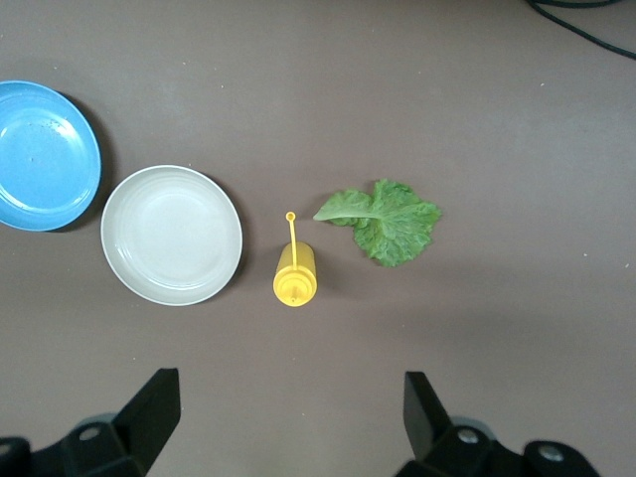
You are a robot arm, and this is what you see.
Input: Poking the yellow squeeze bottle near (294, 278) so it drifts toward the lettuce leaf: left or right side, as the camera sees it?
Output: Left.
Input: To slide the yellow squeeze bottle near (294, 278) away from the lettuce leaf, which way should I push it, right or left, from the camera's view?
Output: Left.
